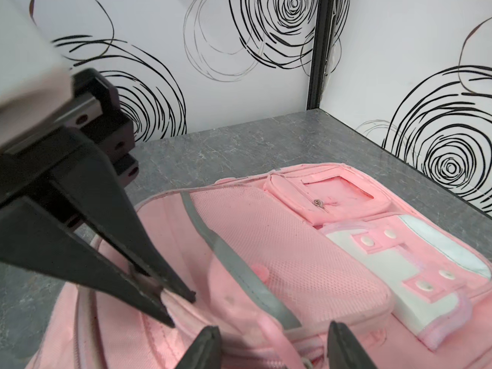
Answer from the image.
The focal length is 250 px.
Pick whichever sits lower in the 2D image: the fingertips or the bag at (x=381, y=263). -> The fingertips are lower in the 2D image.
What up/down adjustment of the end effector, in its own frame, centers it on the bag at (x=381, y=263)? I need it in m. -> Go 0.066 metres down.
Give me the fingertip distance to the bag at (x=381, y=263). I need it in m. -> Around 0.159 metres to the bag at (x=381, y=263).
